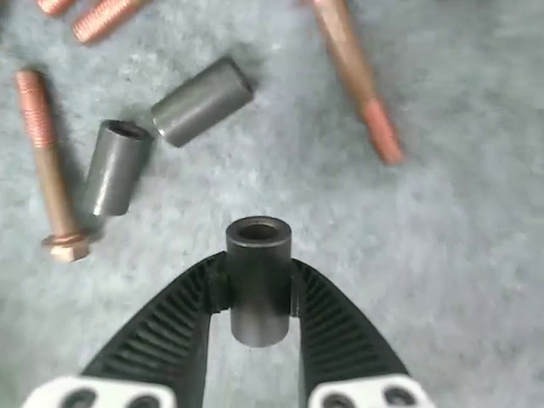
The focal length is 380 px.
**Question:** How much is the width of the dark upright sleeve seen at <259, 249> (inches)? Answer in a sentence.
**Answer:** The true width of the dark upright sleeve seen at <259, 249> is 0.7 in.

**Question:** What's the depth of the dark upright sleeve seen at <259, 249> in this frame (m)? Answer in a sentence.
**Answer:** The dark upright sleeve seen at <259, 249> appears at a camera distance of 0.111 m.

